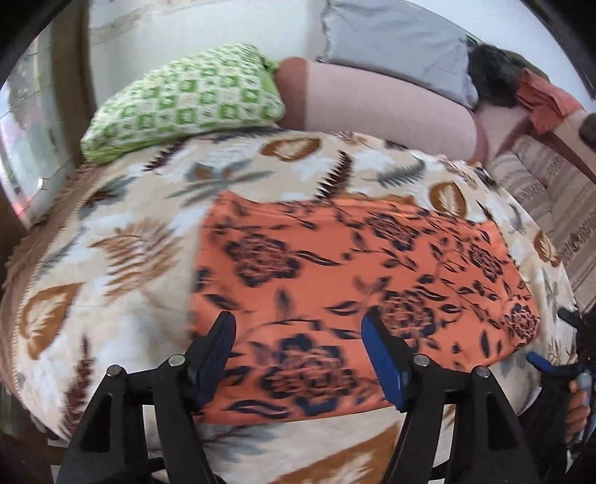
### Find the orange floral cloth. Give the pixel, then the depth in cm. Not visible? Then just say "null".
column 354, row 268, 23.4 cm

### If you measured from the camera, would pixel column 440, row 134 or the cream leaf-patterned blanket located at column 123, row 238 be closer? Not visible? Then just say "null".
the cream leaf-patterned blanket located at column 123, row 238

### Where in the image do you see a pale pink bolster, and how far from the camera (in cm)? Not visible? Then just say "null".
column 379, row 104, 52.9 cm

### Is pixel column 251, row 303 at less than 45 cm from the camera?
yes

